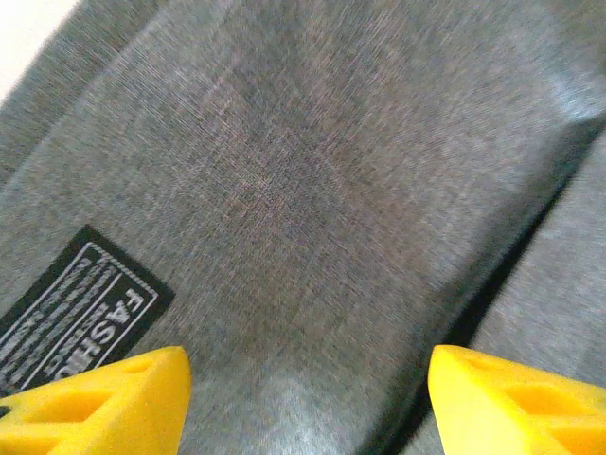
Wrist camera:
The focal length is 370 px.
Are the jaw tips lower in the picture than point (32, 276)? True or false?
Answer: True
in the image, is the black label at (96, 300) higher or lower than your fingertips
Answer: Higher
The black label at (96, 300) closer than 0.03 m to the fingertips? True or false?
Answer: False
